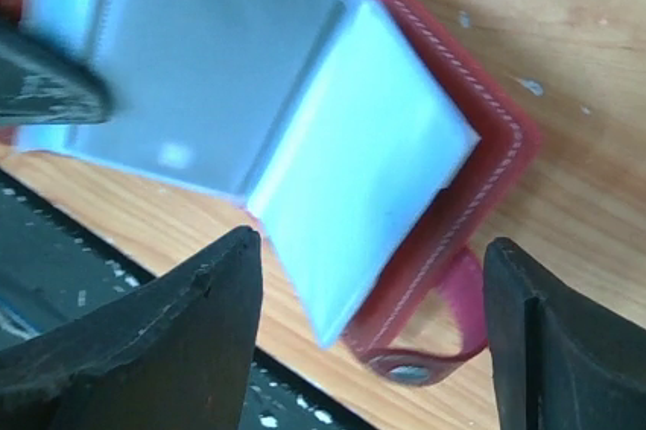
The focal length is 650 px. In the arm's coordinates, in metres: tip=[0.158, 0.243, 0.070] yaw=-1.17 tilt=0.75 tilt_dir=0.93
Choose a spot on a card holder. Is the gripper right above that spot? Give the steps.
Card holder: pixel (432, 263)
Where the gripper would land: (397, 225)
Gap right in the picture ≈ 0.005 m
Gap up in the picture ≈ -0.013 m
Picture right, in the arm's axes = (cos(yaw), sin(yaw)) = (cos(-1.17), sin(-1.17)) = (0.390, -0.921)
Picture up, in the arm's axes = (-sin(yaw), cos(yaw)) = (0.921, 0.390)
Move = gap right · picture right + gap up · picture up = 0.005 · (0.390, -0.921) + (-0.013) · (0.921, 0.390) = (-0.010, -0.010) m
Goal = tip + move = (0.158, 0.243) + (-0.010, -0.010) = (0.148, 0.233) m
Distance to move = √((-0.010)² + (-0.010)²) = 0.014 m
Lined up (within 0.02 m)? 0.014 < 0.02, so yes
